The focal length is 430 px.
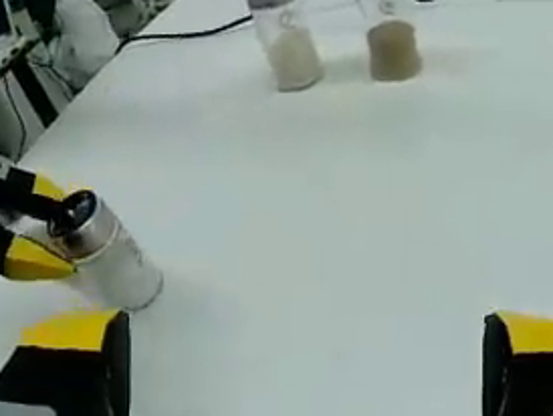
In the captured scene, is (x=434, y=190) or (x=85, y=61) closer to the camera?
(x=434, y=190)

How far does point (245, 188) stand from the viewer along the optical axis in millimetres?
355

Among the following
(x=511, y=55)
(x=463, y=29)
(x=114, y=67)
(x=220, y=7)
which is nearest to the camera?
(x=511, y=55)

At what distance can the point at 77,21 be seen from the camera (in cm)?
184.0

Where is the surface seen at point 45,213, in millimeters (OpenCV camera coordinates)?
(-173, 10, 286)

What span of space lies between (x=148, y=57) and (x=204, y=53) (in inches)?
4.78

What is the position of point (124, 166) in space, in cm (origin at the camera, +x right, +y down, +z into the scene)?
(-16.4, -4.0, 43.5)

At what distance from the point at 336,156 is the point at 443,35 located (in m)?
0.219

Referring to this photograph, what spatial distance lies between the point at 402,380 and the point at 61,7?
2292 millimetres

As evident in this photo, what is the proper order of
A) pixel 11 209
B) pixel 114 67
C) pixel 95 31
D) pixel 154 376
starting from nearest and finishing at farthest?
1. pixel 154 376
2. pixel 11 209
3. pixel 114 67
4. pixel 95 31

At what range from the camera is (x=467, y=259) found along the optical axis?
247 mm

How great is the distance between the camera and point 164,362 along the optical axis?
0.264 metres

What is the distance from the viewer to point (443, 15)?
0.456m

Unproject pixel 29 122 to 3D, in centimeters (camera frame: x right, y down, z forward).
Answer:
(-115.5, -34.5, 170.9)

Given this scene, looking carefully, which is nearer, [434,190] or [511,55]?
[434,190]

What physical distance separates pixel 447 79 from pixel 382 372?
0.283m

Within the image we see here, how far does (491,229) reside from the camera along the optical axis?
0.254 meters

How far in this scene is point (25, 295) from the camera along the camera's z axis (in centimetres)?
34.3

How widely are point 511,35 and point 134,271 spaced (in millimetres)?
438

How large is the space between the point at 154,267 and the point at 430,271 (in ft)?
0.640

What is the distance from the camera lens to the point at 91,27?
185.1cm

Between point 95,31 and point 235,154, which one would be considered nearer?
point 235,154

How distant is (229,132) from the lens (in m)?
0.420
